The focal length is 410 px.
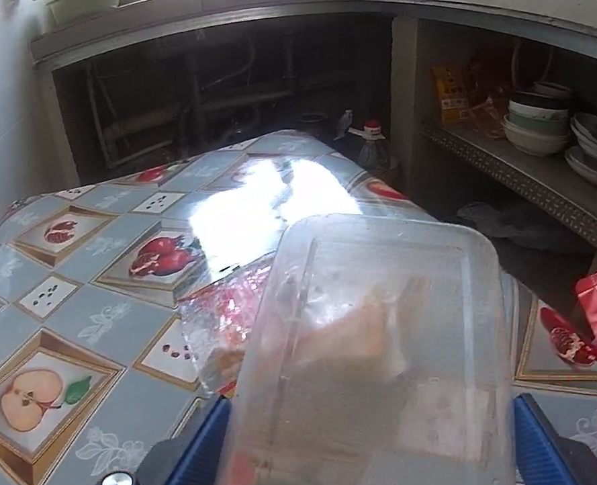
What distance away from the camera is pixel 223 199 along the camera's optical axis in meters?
0.540

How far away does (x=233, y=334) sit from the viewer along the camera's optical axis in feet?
0.902

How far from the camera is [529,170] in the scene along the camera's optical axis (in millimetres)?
803

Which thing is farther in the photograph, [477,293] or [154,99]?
[154,99]

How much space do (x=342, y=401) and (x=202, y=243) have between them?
372 millimetres

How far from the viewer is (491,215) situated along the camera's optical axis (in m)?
1.234

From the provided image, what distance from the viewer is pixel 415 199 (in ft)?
4.115

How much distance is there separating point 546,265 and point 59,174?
1451mm

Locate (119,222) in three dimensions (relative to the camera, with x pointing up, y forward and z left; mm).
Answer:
(34, 528, 246)

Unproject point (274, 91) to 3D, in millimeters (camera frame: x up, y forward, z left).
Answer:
(562, 1465, 101)

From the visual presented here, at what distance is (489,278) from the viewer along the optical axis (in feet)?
0.417

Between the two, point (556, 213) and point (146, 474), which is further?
point (556, 213)

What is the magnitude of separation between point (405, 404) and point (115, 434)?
246 mm

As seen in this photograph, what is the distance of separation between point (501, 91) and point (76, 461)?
48.40 inches

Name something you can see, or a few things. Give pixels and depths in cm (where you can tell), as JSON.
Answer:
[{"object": "fruit-patterned table", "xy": [50, 315], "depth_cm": 37.6}, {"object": "clear plastic food container", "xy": [366, 422]}, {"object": "crumpled clear wrapper", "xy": [225, 315]}]

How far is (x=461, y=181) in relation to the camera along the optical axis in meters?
1.263

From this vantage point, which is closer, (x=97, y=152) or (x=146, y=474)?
(x=146, y=474)

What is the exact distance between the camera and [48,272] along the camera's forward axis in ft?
1.451
